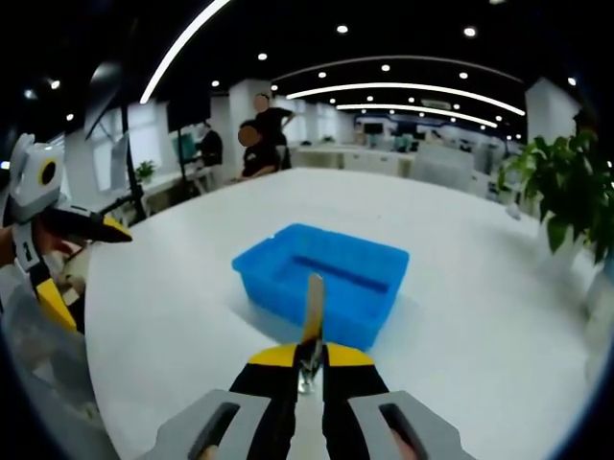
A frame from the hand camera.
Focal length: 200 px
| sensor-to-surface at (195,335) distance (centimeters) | 18.1 |
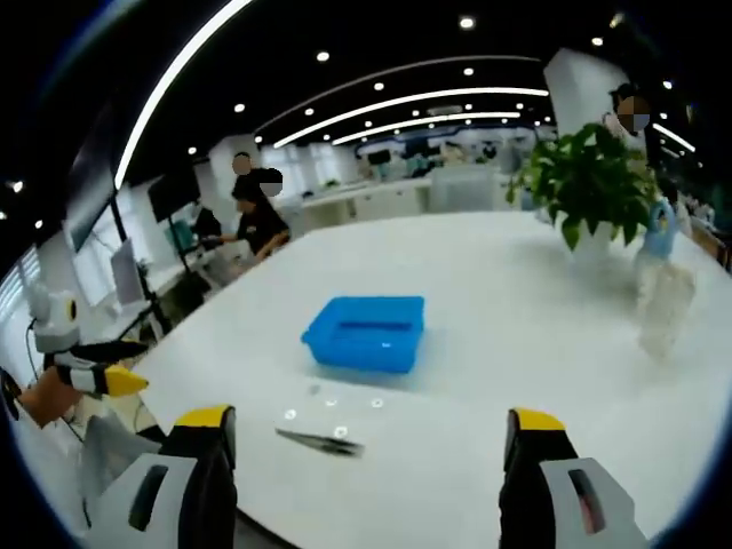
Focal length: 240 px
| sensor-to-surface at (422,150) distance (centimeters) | 440.4 |
